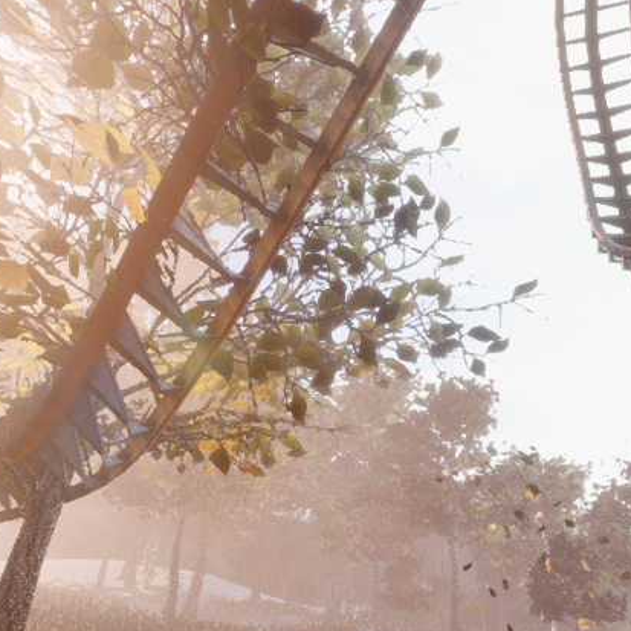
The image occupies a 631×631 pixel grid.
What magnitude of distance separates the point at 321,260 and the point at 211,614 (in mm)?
72659

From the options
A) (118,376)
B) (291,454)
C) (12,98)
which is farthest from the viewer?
(118,376)

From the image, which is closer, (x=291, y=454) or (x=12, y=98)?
(x=12, y=98)

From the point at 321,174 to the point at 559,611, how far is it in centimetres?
4653

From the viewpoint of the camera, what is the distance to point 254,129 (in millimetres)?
6170

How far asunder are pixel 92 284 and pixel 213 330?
486 centimetres

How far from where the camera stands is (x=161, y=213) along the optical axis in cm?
580

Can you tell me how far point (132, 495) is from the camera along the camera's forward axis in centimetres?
4784

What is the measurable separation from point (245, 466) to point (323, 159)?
512 inches

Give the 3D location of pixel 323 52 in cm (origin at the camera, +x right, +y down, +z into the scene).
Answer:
(8, -293, 510)

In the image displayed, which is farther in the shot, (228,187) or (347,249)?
(347,249)

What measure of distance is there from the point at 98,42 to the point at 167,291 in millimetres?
3215

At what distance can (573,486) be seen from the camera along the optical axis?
6297 centimetres

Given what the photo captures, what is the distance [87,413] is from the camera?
7.85 metres

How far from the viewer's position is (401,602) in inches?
2321

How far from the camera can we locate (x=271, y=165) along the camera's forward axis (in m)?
10.2

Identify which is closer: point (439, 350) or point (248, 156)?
point (248, 156)

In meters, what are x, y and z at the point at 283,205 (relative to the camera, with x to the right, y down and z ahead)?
(-0.39, -1.37, 5.83)

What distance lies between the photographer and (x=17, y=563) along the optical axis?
328 inches

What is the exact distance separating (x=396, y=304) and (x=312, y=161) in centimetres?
344

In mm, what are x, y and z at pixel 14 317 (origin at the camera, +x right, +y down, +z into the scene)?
(-3875, -21, 6378)

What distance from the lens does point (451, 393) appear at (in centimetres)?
5995

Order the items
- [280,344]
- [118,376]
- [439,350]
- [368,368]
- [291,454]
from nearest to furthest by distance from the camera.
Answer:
[280,344]
[439,350]
[368,368]
[291,454]
[118,376]
